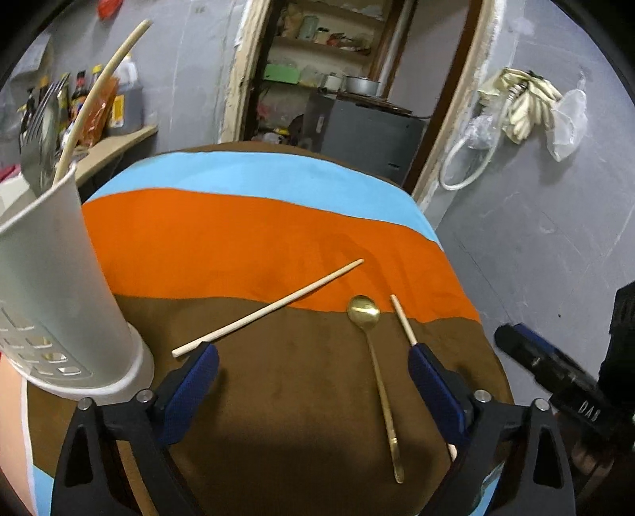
- Looking at this photo, what's the depth of the surface at (376,90), in m?
- 1.056 meters or so.
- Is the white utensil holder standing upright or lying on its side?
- The white utensil holder is standing upright.
- Looking at this photo, is the gold spoon at (373,357) or the surface at (395,120) farther from where the picture was taken?
- The surface at (395,120) is deeper.
- The surface at (297,274) farther than the surface at (339,447) by, in m?
- Roughly 0.097 meters.
- What's the distance to the cloth at (258,238) from the camera position, in m?
- Roughly 0.232 meters from the viewpoint.
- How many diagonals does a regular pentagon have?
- A regular pentagon has five diagonals.
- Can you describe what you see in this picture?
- Your dark gripper jaws reach over a table with a blue, orange and brown striped covering, where two sticks and a gold spoon lie near a white utensil holder, with grey walls and cluttered shelves behind.
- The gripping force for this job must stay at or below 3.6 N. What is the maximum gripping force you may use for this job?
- The maximum gripping force is 3.6 N.
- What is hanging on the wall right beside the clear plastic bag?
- A pair of pale gloves is hanging next to the plastic bag.
